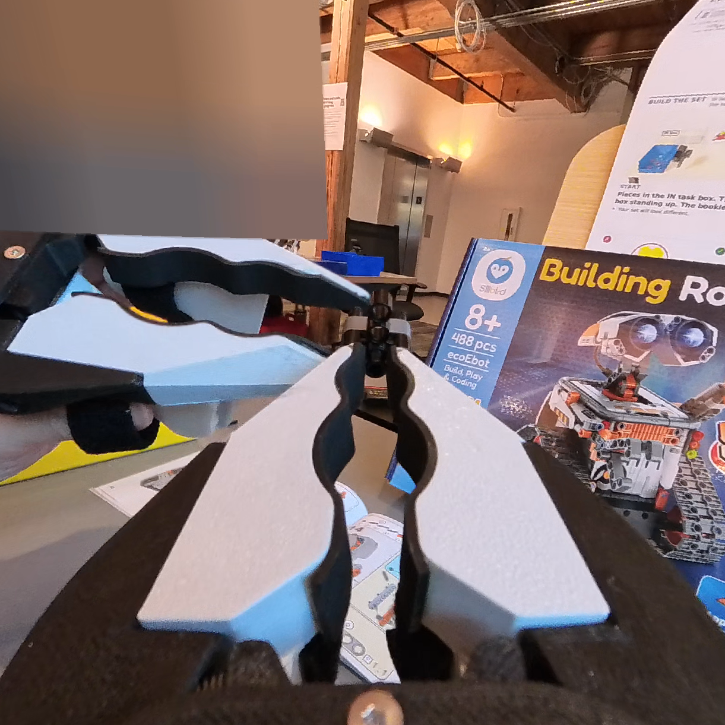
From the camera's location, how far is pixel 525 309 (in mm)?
370

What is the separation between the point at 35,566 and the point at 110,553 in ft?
0.963

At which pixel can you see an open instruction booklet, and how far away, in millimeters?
(368,560), 317 millimeters

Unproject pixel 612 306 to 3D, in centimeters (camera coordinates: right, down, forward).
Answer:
(17.9, -3.8, 33.5)

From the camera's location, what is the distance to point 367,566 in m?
0.309

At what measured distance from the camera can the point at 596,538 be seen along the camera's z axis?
2.82 inches

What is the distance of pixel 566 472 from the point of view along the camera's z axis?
8.5 centimetres

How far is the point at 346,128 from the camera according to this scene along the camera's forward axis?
11.816 ft

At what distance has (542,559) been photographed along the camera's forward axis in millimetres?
69

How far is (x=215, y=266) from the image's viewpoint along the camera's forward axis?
176 millimetres

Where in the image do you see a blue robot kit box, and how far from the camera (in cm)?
(708, 374), 29.2 cm

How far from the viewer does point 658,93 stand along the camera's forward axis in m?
0.427

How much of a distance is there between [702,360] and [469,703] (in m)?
0.324

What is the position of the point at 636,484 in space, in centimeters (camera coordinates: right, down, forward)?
(17.7, 8.0, 29.6)

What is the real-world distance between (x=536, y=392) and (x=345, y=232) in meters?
3.345
